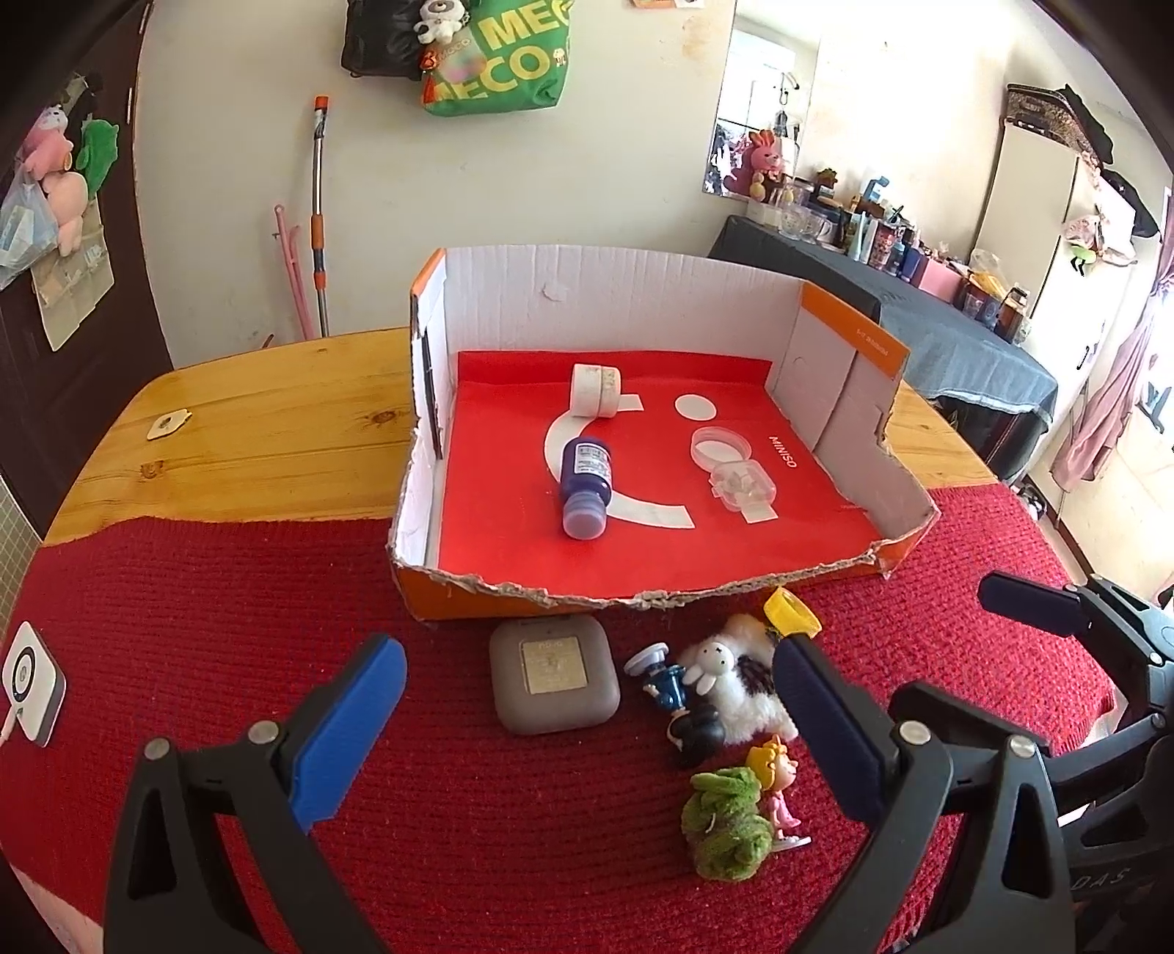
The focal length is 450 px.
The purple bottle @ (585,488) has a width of 2.6 centimetres.
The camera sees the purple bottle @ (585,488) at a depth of 22.5 centimetres.
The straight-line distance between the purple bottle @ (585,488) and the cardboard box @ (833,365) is 21.2 centimetres.
